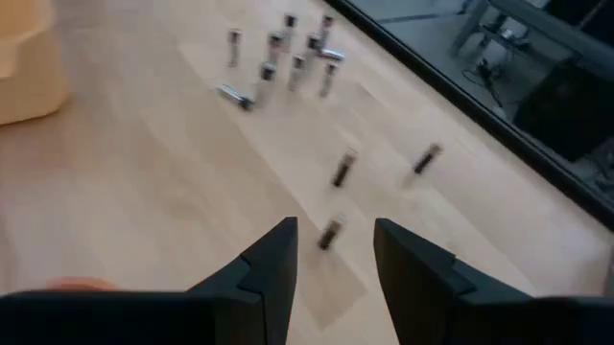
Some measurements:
<question>Work out how far the point at (107,88) is from the camera's viewpoint. Reply in plain English.</question>
<answer>I'd say 11.9 in.</answer>
<question>Give the depth of the dark batteries at (342,169) relative to the camera. Reply in plain English.</question>
<answer>It's roughly 10.9 in from the lens.</answer>
<question>In this photo, does the point at (531,101) lie less than 200 in from the point the shot was taken from? Answer yes or no.</question>
<answer>yes</answer>
<question>Where along the depth axis is the point at (127,163), counting from the camera? Reply in plain English.</question>
<answer>Looks like 10.1 in.</answer>
